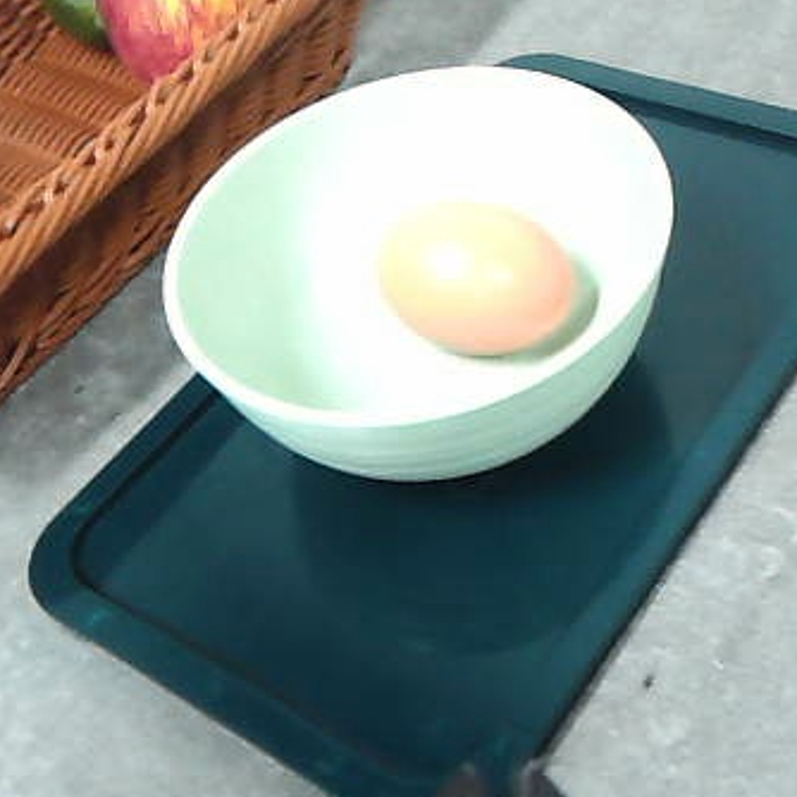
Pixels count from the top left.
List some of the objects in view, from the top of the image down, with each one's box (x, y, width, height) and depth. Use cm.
1. light green bowl: [165, 67, 508, 413]; 31.8 cm
2. brown egg: [379, 203, 198, 153]; 30.3 cm

